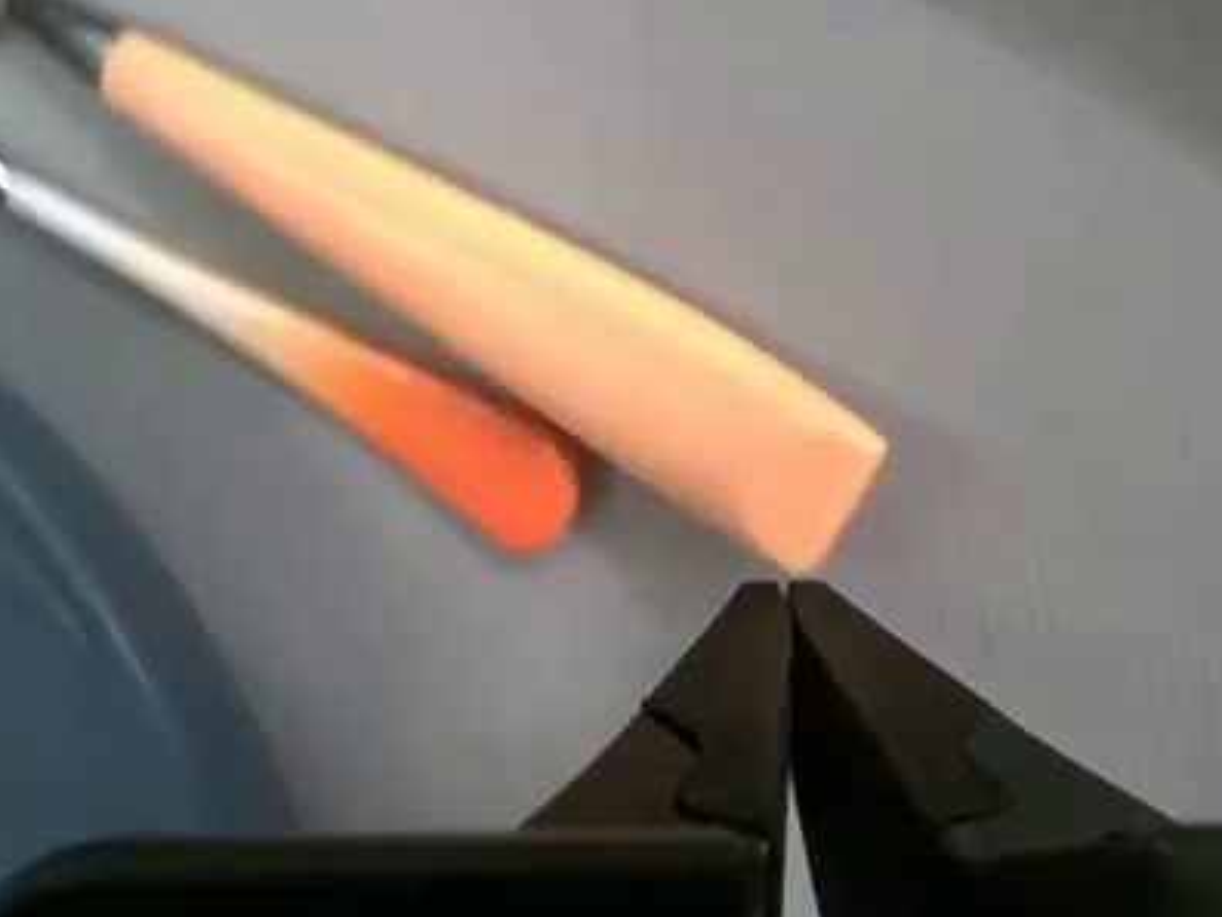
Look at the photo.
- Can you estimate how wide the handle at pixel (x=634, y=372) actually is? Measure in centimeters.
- 1.6 cm wide.
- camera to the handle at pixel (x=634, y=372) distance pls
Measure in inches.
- It's roughly 4.2 in from the lens.
